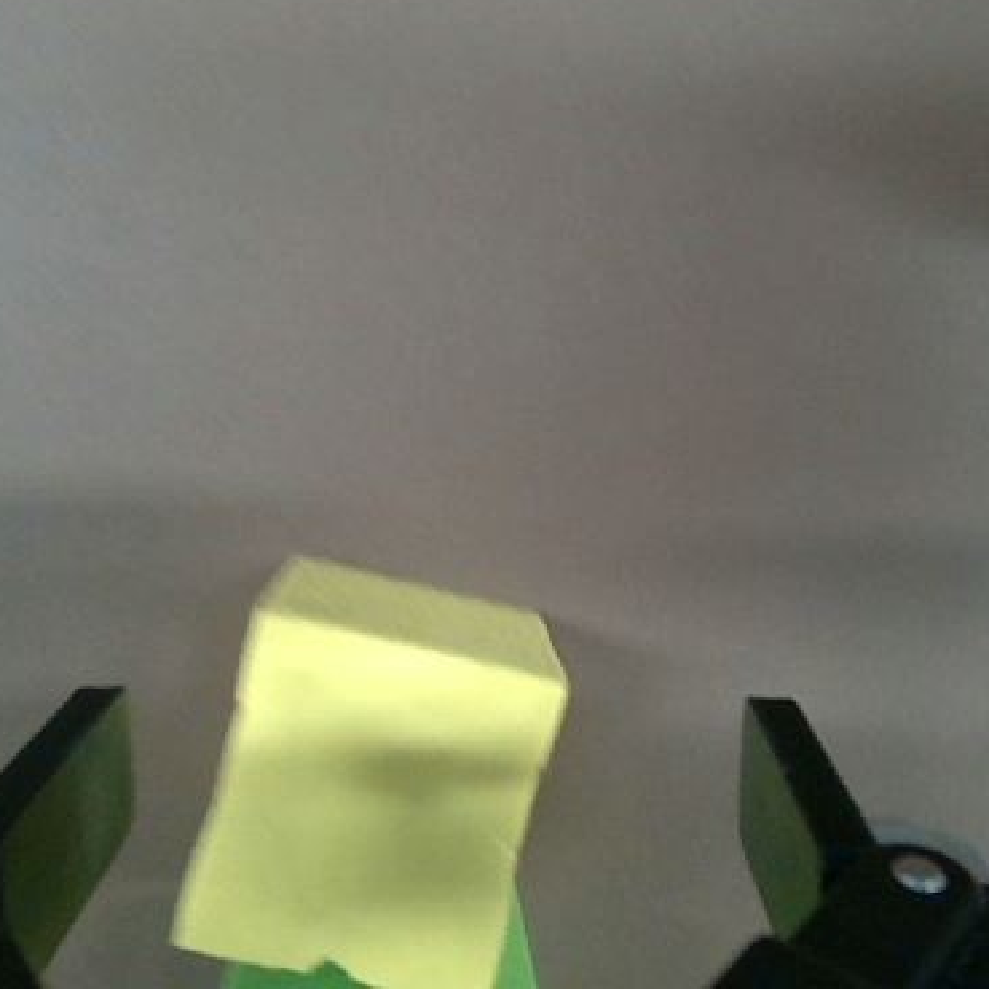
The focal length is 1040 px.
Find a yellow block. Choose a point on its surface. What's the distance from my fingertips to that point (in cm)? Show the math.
Where the fingertips would meet: at (439, 750), depth ≈ 16.4 cm
Yellow block: at (398, 719), depth ≈ 18.9 cm
Ahead = object depth − fingertip depth = 18.9 − 16.4 = 2.5 cm
Right of the fingertips ≈ -0.9 cm
Down from the fingertips ≈ 0.4 cm
Total distance = √(ahead² + right² + down²) = √(2.5² + (-0.9)² + 0.4²) = 2.7 cm
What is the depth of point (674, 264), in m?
0.252
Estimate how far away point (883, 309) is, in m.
0.255
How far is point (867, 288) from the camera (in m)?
0.255
